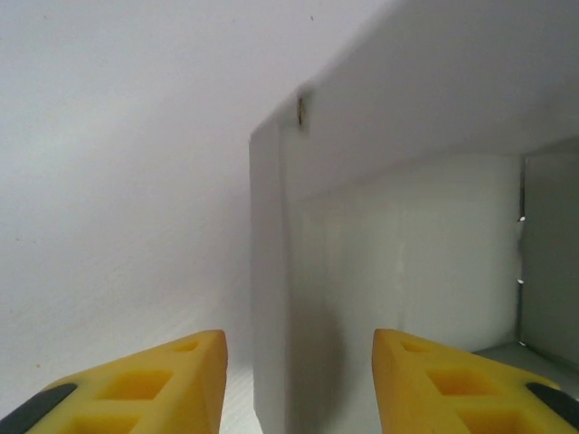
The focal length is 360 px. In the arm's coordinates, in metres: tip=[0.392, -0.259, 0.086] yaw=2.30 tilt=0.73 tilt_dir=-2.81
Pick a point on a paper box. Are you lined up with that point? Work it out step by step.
Paper box: pixel (270, 297)
Going straight down, the gripper lands at: (244, 326)
Offset right in the image ≈ 0.009 m
Offset up in the image ≈ 0.012 m
Image right, in the arm's axes = (cos(yaw), sin(yaw)) = (cos(2.30), sin(2.30)) = (-0.666, 0.746)
Image up, in the arm's axes = (-sin(yaw), cos(yaw)) = (-0.746, -0.666)
Move = offset right × image right + offset up × image up = 0.009 × (-0.666, 0.746) + 0.012 × (-0.746, -0.666) = (-0.015, -0.001) m
Target = tip + move = (0.392, -0.259) + (-0.015, -0.001) = (0.377, -0.260) m
Length of the move = √((-0.015)² + (-0.001)²) = 0.015 m
Lined up (within 0.02 m)? 0.015 < 0.02, so yes
